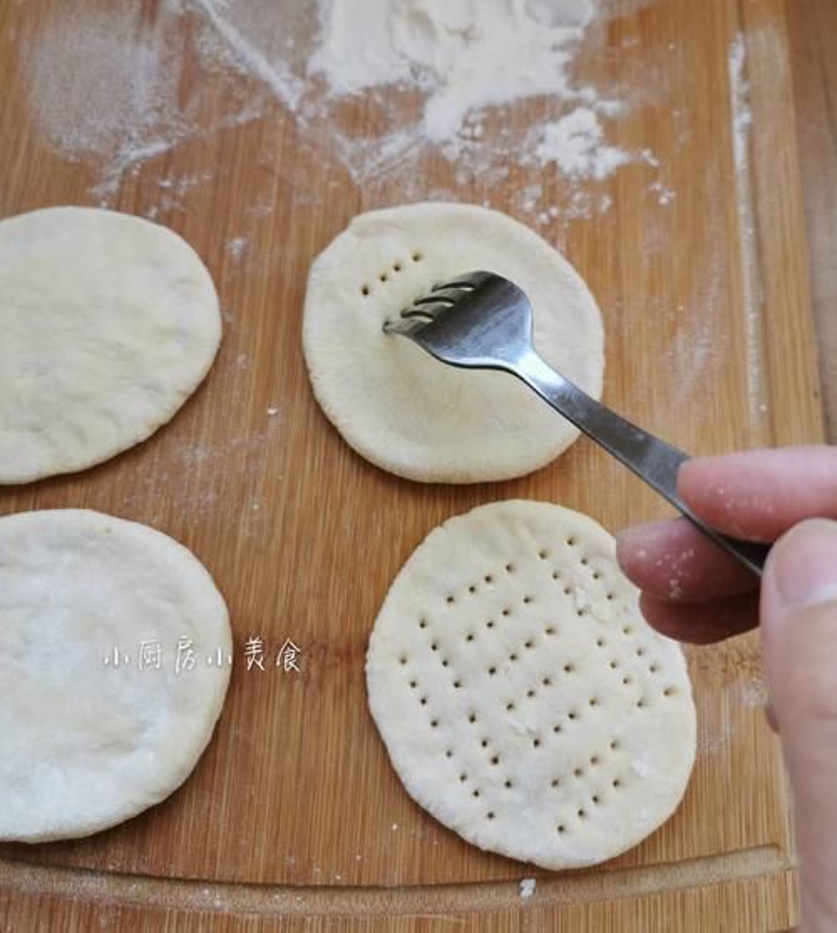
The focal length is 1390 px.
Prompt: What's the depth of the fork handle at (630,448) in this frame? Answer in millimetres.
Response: Approx. 318 millimetres

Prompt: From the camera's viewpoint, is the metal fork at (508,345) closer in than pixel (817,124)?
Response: Yep

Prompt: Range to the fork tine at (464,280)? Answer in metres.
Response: Approx. 0.371 metres

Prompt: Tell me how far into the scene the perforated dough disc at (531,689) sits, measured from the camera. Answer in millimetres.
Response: Approx. 357 millimetres

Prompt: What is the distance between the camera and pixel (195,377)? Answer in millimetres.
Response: Approx. 378 millimetres

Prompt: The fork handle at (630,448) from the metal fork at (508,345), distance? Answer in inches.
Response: Approx. 2.3 inches

